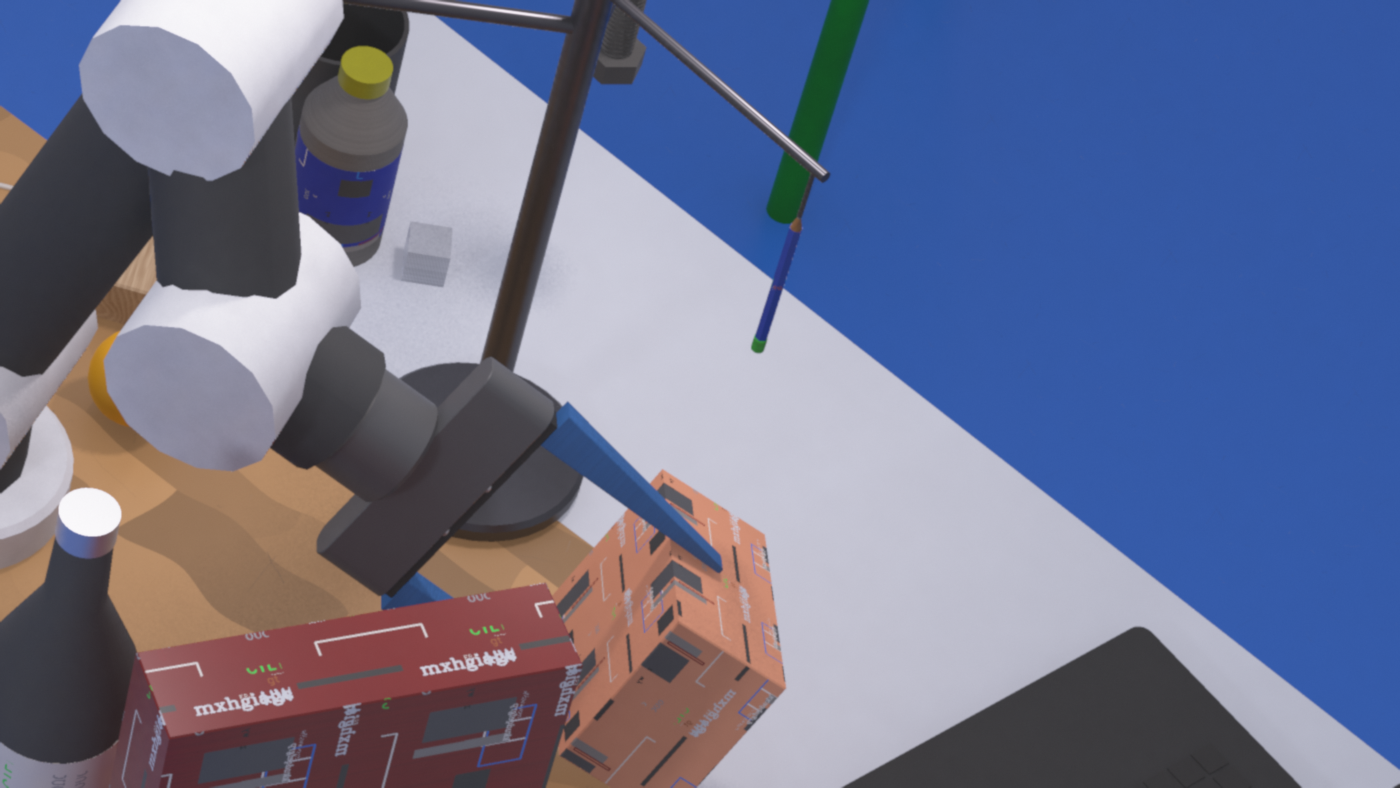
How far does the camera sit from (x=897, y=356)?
3944 mm

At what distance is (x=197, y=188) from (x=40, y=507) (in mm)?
341

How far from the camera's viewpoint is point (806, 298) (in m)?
3.965

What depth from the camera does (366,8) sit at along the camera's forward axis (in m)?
3.050

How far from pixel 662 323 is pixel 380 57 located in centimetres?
24.4

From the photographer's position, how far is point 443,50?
315.5 centimetres

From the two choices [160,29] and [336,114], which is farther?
[336,114]

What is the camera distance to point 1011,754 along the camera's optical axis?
2.859 metres

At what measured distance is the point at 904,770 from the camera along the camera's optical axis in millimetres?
2835

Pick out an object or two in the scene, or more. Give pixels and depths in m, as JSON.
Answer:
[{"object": "box", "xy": [669, 647], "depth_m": 2.611}]

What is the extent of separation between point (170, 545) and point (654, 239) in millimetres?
399

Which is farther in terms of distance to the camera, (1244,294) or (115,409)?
(1244,294)

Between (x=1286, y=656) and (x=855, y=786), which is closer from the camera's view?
(x=855, y=786)

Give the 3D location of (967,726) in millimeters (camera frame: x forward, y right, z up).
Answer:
(2866, 150, -187)

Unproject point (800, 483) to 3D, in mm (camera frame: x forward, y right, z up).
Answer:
(2978, 59, -52)

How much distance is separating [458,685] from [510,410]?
212mm

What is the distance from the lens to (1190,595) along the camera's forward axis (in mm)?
3842

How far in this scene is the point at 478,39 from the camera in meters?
4.081
